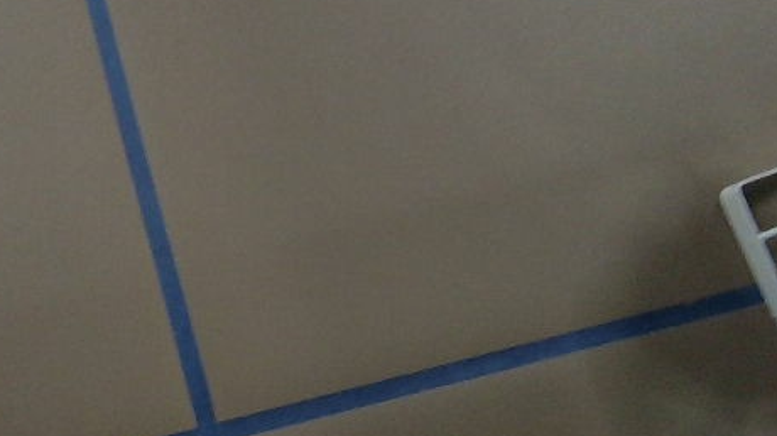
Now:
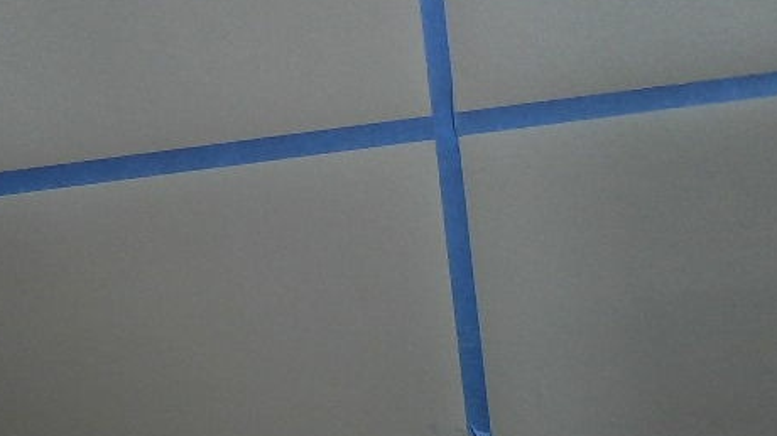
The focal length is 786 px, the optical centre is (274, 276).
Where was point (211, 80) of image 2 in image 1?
[0, 423]
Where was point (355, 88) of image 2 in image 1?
[126, 413]
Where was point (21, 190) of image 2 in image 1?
out of view
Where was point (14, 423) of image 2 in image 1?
out of view
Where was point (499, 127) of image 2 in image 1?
[258, 430]
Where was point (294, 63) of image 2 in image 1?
[71, 398]
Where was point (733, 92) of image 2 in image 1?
[459, 370]
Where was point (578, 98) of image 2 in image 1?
[323, 395]
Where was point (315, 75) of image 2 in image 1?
[89, 406]
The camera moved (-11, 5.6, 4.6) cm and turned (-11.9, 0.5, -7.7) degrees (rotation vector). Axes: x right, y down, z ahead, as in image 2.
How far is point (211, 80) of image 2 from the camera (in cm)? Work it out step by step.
In image 1: (0, 423)
Lens distortion: small
Corrected for the turn = (0, 423) rotated by (11.9, -0.5, 7.7) degrees = (-11, 221)
Shift in x = -11 − 211 = -222 px
Pixels from centre = -11 − 274 = -285 px
Depth = (focal length × move right − pixels from centre × move ahead) / shift = (786 × (-11) − (-285) × 4.6) / (-222) = (-8646 − (-1311)) / (-222) = -7335 / (-222) = 33.0 cm
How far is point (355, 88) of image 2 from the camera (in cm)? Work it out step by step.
In image 1: (126, 413)
Lens distortion: small
Corrected for the turn = (126, 413) rotated by (11.9, -0.5, 7.7) degrees = (115, 228)
Shift in x = 115 − 355 = -240 px
Pixels from centre = 115 − 274 = -159 px
Depth = (focal length × move right − pixels from centre × move ahead) / shift = (786 × (-11) − (-159) × 4.6) / (-240) = (-8646 − (-731.4)) / (-240) = -7914.6 / (-240) = 33.0 cm
